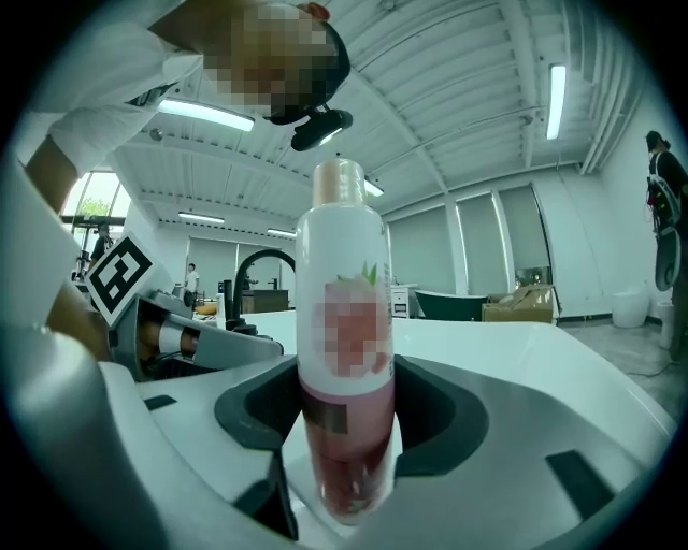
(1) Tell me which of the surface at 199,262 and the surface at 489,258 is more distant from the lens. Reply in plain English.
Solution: Comparing how far the surface at 199,262 and the surface at 489,258 are from the camera, the farther is the surface at 199,262.
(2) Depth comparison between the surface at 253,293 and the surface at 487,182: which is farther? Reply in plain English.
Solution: Ranking the surface at 253,293 and the surface at 487,182 by depth, the farther comes out as the surface at 487,182.
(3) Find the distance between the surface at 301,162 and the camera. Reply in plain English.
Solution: The camera sees the surface at 301,162 at a depth of 241 cm.
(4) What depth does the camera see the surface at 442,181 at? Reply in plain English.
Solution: From the viewpoint of this photo, the surface at 442,181 is 262 cm away.
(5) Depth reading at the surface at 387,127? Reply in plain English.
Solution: The surface at 387,127 sits 176 cm from the camera.
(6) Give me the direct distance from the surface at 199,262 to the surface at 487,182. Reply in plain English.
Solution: A string stretched from the surface at 199,262 to the surface at 487,182 would measure 819 cm.
